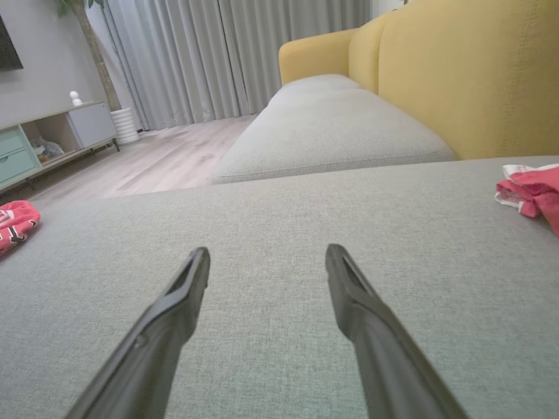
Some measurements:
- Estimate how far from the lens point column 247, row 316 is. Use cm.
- 21.1 cm
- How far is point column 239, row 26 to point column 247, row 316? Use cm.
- 387.7 cm
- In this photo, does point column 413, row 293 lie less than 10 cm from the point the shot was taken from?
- no
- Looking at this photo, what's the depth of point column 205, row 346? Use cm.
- 19.4 cm
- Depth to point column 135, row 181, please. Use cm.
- 194.6 cm
